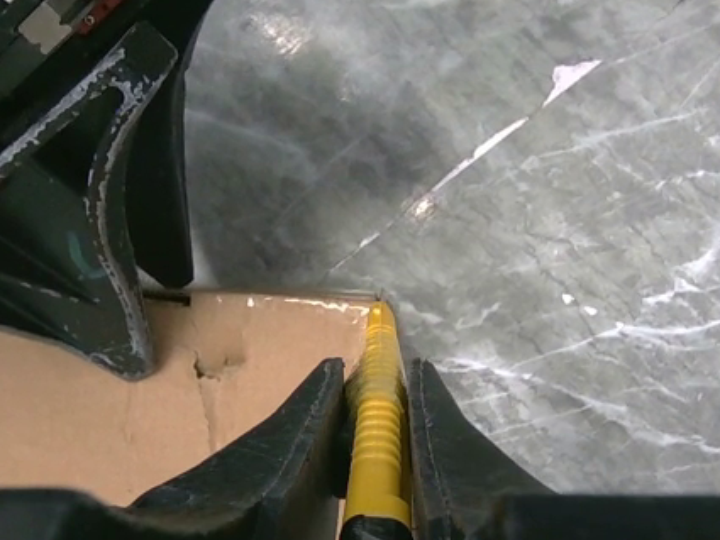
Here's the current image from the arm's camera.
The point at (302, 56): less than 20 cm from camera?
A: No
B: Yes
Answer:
A
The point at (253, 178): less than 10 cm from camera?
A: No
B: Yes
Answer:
A
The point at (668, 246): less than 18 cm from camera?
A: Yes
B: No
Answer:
B
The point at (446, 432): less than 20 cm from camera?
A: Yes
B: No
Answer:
A
